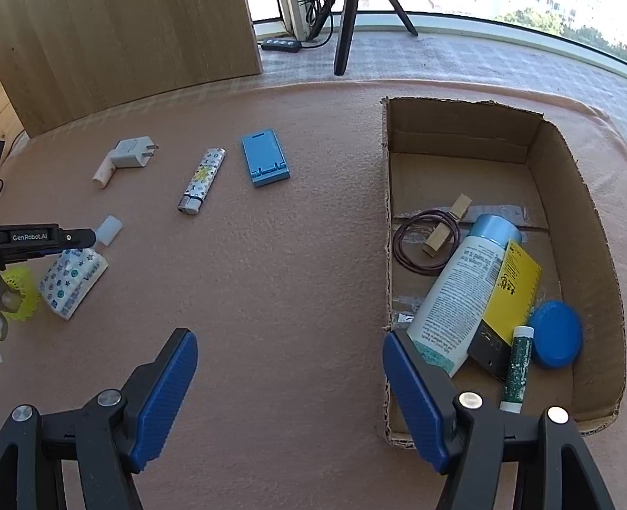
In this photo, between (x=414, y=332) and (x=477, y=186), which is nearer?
(x=414, y=332)

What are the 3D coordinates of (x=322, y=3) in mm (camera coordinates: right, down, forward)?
(21, -373, 378)

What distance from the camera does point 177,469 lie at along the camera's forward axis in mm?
186

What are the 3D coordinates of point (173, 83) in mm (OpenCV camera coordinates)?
(-211, -265, 417)

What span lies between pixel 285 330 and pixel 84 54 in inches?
20.94

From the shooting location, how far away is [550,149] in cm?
22.9

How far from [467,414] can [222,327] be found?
20.2 centimetres

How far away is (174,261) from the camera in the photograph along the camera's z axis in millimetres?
273

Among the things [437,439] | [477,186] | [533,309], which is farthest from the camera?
[477,186]

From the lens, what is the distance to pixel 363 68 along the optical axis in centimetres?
39.0

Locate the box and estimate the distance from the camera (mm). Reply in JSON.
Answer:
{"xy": [503, 252], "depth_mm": 204}

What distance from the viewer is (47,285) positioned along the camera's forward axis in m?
0.244

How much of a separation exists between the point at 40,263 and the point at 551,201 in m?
0.557

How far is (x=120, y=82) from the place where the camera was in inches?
16.03

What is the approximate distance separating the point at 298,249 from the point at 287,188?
2.62 inches

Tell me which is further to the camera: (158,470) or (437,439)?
(158,470)

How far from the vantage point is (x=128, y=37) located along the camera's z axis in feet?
1.136

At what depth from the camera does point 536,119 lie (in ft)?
0.753
